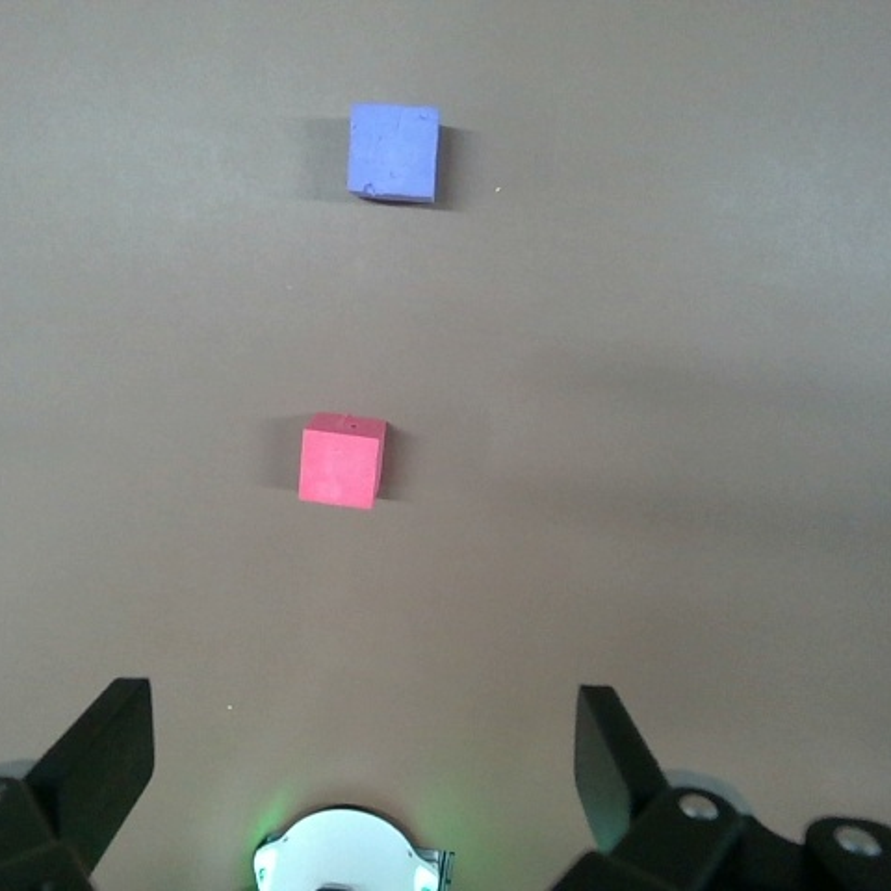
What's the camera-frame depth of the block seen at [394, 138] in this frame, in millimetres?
501 mm
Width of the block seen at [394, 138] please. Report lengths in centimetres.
6.3 cm
